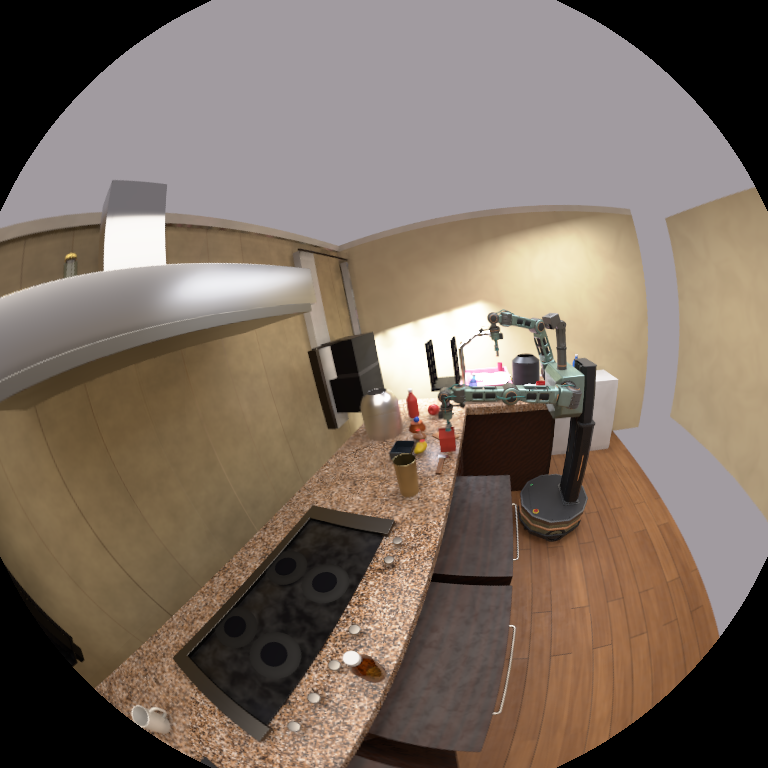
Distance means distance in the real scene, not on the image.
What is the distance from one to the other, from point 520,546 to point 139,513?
7.993 feet

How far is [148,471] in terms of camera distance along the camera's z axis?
87.6cm

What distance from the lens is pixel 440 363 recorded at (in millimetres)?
2851

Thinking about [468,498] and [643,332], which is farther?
[643,332]

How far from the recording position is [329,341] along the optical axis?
2.465 metres

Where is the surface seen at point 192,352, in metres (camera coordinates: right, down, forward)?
(-1.158, -0.191, 1.223)

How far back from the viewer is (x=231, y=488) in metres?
1.383

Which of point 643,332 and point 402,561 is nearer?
point 402,561

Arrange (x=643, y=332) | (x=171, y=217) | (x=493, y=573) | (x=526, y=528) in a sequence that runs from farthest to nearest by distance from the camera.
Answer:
(x=643, y=332) > (x=526, y=528) > (x=171, y=217) > (x=493, y=573)

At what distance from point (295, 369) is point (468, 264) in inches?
80.42

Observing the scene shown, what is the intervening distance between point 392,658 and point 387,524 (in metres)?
0.534

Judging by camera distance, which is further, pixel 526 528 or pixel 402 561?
pixel 526 528

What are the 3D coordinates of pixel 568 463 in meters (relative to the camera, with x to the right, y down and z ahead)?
(1.293, 0.557, 1.389)

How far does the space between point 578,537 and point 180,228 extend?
3.505 meters

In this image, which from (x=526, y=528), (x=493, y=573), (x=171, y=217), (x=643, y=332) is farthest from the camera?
(x=643, y=332)

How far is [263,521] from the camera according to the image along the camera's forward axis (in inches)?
61.90

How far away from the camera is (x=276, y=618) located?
0.503 metres

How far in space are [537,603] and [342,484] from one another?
1.449 meters

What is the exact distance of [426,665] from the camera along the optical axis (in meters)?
0.404

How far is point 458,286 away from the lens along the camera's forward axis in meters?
2.507

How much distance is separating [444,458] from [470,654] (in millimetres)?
961

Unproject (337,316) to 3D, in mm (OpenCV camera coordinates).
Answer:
(-534, -775, 2811)

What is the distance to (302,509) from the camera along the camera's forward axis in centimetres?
107.3
